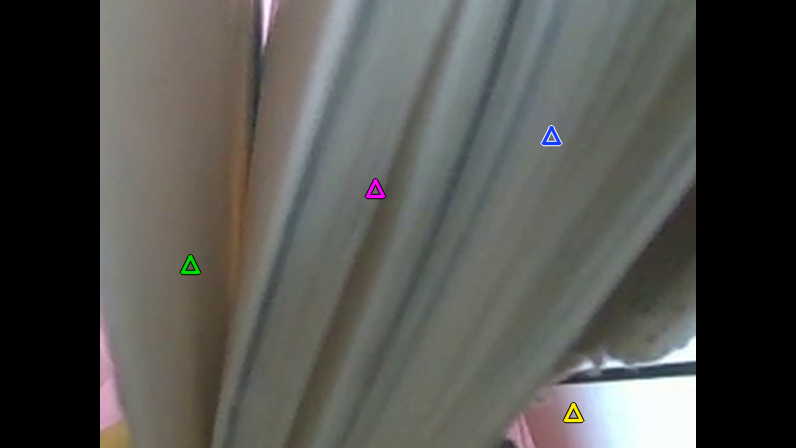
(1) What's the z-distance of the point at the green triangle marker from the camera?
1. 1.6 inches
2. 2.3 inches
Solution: 2.
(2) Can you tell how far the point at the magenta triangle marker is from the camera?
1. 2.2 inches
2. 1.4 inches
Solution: 1.
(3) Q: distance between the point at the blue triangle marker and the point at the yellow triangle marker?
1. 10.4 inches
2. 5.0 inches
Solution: 1.
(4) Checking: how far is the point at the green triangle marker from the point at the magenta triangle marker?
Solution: 0.5 inches
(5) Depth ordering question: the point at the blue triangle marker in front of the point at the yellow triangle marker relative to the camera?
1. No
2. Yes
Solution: 2.
